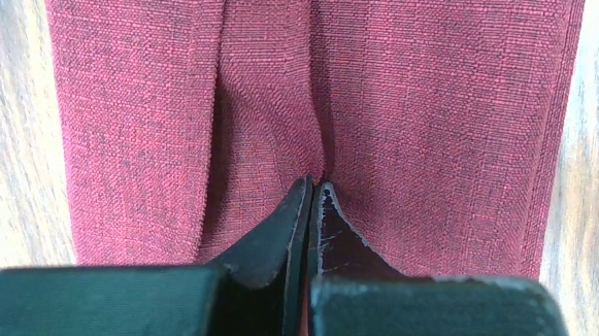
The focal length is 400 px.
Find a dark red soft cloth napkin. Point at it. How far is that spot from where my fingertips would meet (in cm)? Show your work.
Where the fingertips would meet: at (314, 190), depth ~ 14.8 cm
Dark red soft cloth napkin: at (367, 32), depth ~ 13.0 cm
Ahead = object depth - fingertip depth = 13.0 - 14.8 = -1.8 cm
Right of the fingertips ~ 1.8 cm
Down from the fingertips ~ -5.4 cm
Total distance = sqrt(ahead**2 + right**2 + down**2) = sqrt((-1.8)**2 + 1.8**2 + (-5.4)**2) = 6.0 cm
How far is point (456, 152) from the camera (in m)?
0.131
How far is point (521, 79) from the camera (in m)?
0.119
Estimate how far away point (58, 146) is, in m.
0.171
